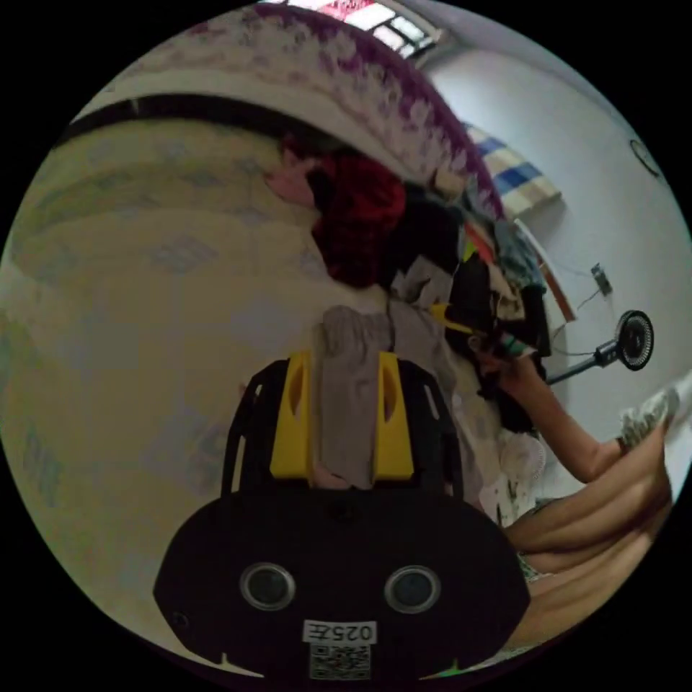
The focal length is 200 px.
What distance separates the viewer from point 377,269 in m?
0.426

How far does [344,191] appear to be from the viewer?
0.375 metres

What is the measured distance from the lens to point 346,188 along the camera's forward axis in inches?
14.62

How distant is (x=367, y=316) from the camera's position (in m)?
0.387

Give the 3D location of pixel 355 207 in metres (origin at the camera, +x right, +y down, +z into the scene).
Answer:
(0.011, -0.320, 0.375)

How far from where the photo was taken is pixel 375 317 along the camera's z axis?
0.400 metres

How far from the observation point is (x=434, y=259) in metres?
0.528

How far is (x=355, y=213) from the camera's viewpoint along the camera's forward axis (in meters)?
0.377

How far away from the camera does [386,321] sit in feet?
1.356

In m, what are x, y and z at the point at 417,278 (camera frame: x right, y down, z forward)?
(0.179, -0.200, 0.504)

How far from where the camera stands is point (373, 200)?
37.2 cm
